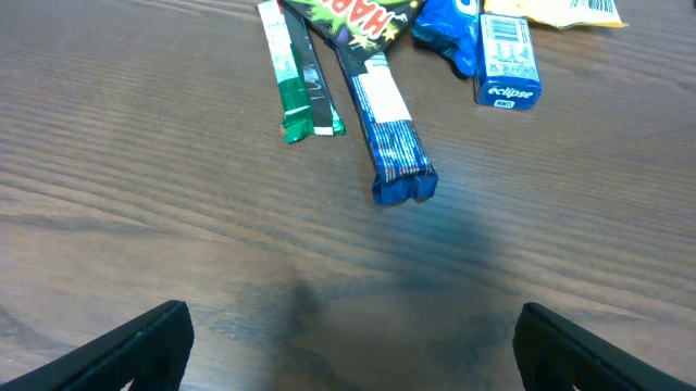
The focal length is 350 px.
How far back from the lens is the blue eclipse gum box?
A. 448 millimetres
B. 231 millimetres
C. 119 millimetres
B. 231 millimetres
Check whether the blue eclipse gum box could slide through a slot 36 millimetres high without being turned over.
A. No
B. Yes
B. Yes
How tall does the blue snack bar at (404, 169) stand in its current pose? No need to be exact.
21 millimetres.
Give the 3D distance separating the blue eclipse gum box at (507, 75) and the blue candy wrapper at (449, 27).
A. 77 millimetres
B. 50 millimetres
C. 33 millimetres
B. 50 millimetres
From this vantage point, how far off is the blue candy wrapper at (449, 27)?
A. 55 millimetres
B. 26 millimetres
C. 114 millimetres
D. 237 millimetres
D. 237 millimetres
